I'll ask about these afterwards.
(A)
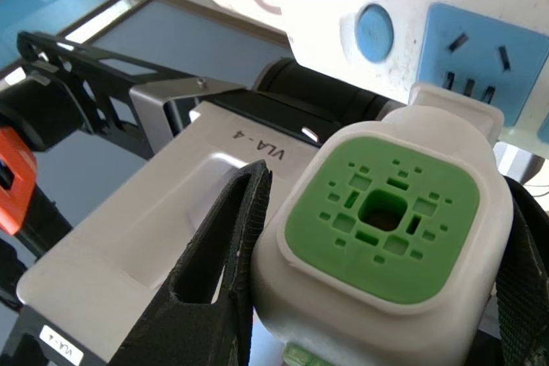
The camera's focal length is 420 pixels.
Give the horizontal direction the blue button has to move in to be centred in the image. Left
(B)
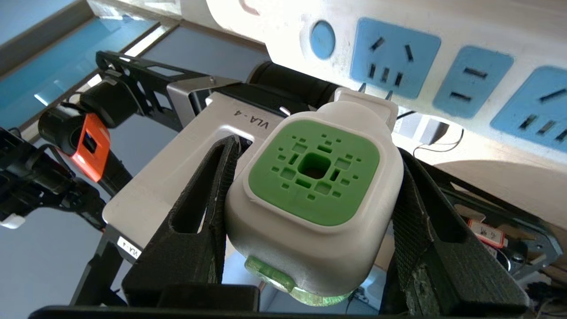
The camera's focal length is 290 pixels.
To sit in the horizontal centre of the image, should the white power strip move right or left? Left
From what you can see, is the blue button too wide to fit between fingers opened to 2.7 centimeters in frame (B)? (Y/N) N
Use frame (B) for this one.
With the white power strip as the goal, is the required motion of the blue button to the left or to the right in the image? Right
